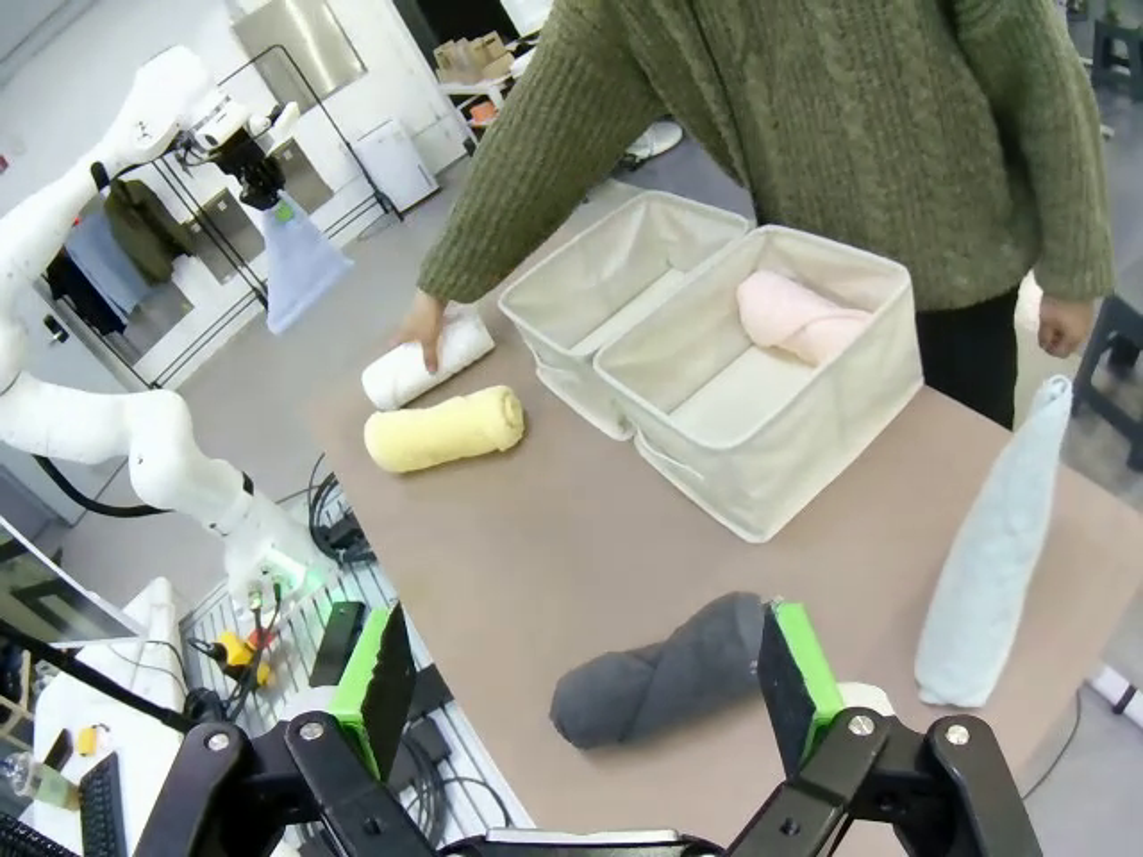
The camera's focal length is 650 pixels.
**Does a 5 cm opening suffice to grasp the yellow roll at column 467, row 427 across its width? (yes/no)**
no

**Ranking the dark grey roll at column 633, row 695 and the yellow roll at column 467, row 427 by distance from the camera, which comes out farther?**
the yellow roll

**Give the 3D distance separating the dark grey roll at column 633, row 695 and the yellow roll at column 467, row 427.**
43.0 cm

